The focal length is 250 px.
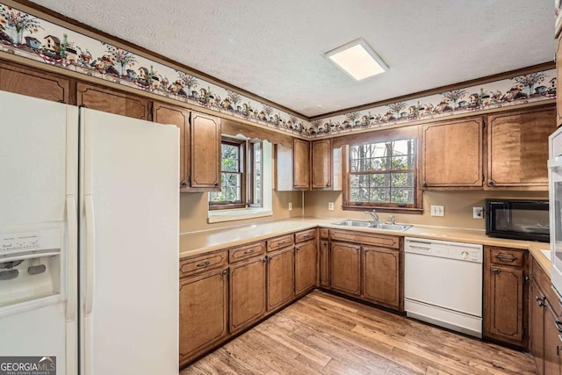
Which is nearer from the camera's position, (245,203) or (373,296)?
(373,296)

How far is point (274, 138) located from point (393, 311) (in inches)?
96.9

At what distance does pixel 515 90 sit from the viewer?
94.0 inches

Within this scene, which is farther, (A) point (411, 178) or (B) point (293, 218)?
(B) point (293, 218)

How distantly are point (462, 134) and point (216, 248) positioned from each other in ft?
8.87

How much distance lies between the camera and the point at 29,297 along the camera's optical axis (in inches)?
42.9

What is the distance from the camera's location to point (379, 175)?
3.42 metres

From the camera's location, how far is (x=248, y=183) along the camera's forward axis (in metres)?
3.58

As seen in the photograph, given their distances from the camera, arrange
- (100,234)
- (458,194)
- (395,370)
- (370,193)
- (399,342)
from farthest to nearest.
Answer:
(370,193) → (458,194) → (399,342) → (395,370) → (100,234)

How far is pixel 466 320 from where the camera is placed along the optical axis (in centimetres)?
229

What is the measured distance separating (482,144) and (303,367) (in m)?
2.65

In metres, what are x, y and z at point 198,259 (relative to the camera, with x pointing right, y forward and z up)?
(-0.65, 1.94, -0.56)

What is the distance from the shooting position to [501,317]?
2.15 m

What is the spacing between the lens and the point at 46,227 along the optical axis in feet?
3.63

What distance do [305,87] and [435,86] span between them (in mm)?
1422

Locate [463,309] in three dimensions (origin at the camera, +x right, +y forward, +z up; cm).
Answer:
(169, 232, -113)

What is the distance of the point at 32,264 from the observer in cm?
114

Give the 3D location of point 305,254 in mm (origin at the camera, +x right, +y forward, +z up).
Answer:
(298, 3084, -824)

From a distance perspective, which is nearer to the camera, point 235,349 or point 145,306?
point 145,306

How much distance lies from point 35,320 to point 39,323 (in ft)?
0.07

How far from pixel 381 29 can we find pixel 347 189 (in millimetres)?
2238

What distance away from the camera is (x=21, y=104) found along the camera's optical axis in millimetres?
1056

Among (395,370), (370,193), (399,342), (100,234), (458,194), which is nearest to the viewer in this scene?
(100,234)
